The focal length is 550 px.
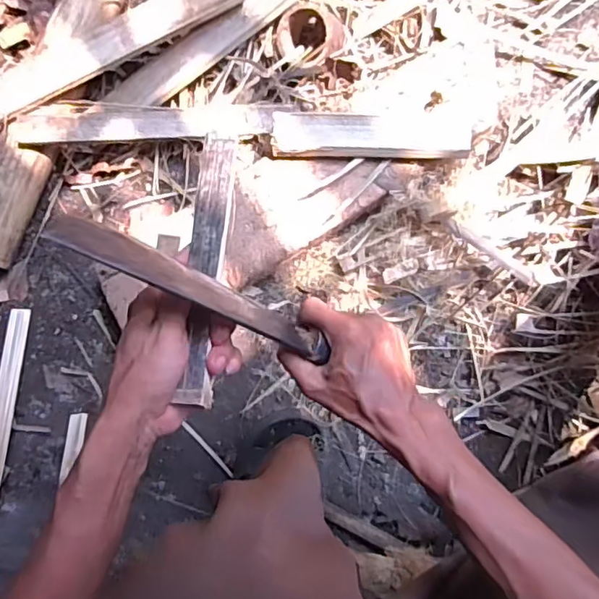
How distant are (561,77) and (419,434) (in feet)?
1.72

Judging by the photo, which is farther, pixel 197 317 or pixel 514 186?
pixel 514 186

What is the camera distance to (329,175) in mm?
652

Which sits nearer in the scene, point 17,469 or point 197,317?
point 197,317

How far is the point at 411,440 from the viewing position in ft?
1.34

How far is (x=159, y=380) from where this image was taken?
0.38m

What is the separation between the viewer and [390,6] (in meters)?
0.69

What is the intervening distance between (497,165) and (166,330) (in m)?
0.46

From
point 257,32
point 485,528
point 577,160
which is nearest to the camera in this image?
point 485,528

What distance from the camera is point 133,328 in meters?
0.39

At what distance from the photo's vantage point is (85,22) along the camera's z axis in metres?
0.68

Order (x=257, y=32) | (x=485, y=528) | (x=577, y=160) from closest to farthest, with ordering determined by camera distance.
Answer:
(x=485, y=528) → (x=577, y=160) → (x=257, y=32)

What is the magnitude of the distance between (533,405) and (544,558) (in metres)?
0.33

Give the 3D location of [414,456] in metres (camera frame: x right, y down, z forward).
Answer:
(0.085, 0.116, 0.404)

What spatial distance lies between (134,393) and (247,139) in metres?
0.42

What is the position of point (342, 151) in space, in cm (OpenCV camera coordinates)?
(5.0, -17.3, 63.8)

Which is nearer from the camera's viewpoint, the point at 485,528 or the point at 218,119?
the point at 485,528

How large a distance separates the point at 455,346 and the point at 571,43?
1.344ft

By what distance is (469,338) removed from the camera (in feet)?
2.24

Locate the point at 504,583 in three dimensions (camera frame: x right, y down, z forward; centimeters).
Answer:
(14.0, 19.3, 37.2)

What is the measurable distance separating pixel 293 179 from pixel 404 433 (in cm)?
36.3

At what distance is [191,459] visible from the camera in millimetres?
708

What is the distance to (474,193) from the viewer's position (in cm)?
64.8
